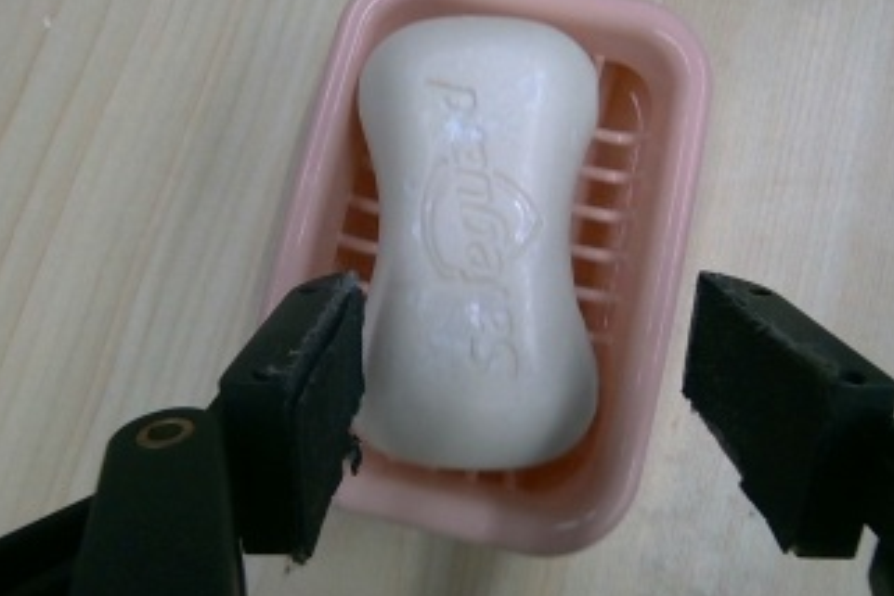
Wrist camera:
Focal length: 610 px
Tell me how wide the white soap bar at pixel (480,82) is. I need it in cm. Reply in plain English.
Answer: Roughly 3.7 cm.
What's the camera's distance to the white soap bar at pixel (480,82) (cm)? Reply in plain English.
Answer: The depth is 11.7 cm.
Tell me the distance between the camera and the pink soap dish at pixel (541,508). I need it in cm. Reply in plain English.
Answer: Approximately 12.4 cm.
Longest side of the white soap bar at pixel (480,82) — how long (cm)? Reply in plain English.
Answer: It's 9.0 cm long.
